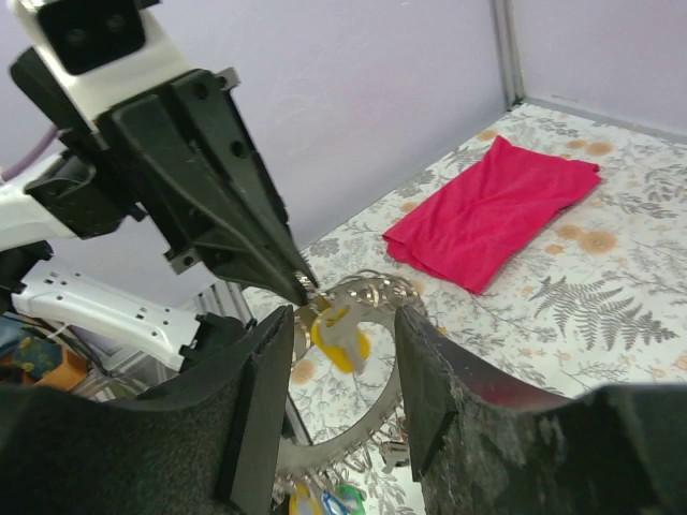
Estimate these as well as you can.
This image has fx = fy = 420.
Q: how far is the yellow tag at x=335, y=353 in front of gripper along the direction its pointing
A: Approximately 0.019 meters.
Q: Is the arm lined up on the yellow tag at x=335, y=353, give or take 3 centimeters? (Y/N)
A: N
